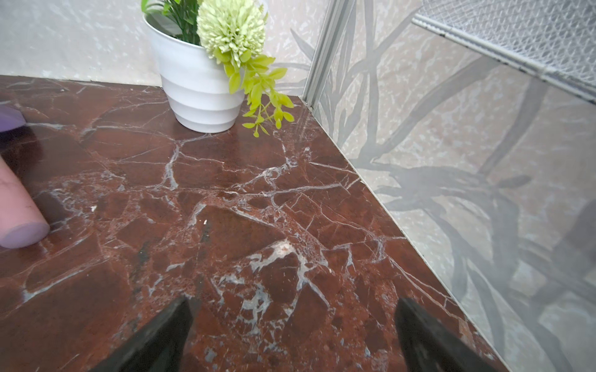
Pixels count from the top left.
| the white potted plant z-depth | 226 millimeters |
